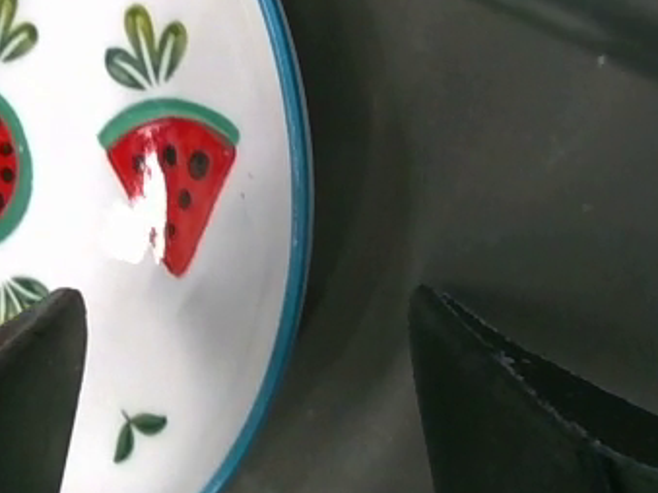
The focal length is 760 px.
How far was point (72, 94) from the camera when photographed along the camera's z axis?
0.169m

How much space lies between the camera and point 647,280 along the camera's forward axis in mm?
139

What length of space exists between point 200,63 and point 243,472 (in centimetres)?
9.2

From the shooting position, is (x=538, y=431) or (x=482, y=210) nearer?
(x=538, y=431)

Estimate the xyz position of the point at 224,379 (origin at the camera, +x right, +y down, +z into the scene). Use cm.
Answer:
(-2.2, 2.8, 16.3)

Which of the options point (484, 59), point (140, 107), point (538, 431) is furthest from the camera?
point (140, 107)

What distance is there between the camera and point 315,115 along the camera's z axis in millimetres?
155

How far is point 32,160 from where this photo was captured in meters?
0.176

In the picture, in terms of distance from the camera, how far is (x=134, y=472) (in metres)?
0.176

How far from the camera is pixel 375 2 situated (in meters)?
0.147

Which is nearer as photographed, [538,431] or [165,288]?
[538,431]

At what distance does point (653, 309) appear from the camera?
0.457 feet

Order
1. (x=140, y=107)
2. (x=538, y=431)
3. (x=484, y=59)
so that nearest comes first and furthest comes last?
1. (x=538, y=431)
2. (x=484, y=59)
3. (x=140, y=107)

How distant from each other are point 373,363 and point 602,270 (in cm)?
4.8

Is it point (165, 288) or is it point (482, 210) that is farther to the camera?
point (165, 288)

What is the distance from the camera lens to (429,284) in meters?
0.153

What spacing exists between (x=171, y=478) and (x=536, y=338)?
0.279ft

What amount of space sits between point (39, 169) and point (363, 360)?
8.8cm

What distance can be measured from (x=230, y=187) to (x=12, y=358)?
6.4 cm

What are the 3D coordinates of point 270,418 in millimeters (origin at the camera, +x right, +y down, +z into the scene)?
(-13, 38, 171)

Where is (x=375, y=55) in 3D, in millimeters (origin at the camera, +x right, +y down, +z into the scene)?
(9, -38, 149)

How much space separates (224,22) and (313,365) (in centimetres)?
7.4

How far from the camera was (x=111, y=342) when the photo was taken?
0.579 feet
